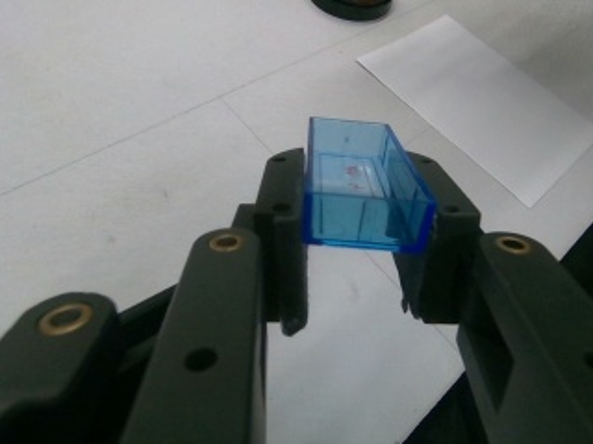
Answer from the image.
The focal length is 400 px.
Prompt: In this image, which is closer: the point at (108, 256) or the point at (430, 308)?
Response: The point at (430, 308)

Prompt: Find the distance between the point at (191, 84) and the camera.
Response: 9.7 in

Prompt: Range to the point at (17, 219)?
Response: 7.6 in

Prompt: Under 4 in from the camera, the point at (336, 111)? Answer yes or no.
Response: No

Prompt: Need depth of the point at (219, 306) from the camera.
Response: 2.5 in

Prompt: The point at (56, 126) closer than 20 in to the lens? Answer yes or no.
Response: Yes

